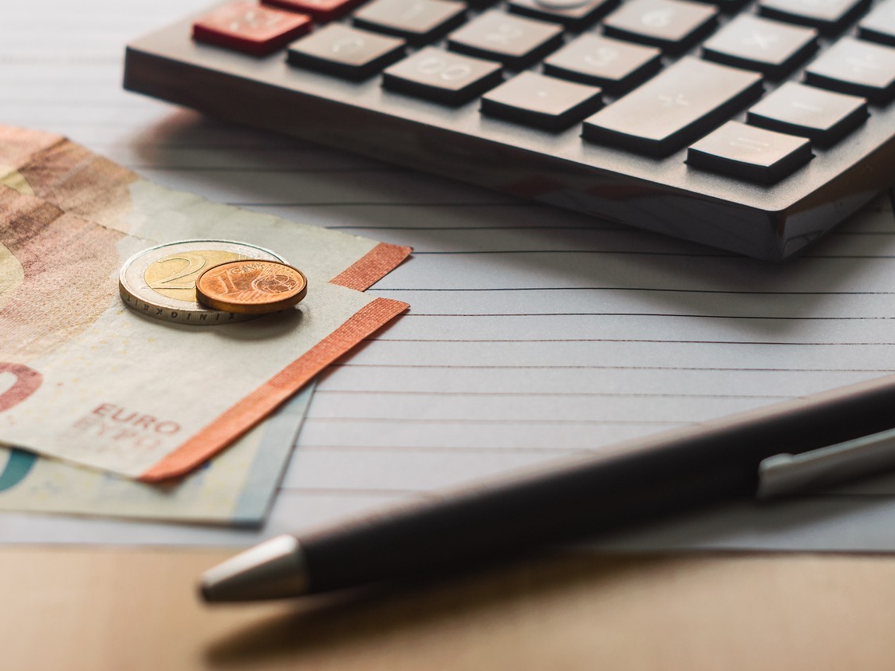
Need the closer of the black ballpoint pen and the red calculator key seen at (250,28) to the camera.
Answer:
the black ballpoint pen
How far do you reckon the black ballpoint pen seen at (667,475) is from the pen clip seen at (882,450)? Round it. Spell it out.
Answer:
three centimetres
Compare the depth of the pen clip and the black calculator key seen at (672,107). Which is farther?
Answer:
the black calculator key
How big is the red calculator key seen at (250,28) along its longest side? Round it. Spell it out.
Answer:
two centimetres
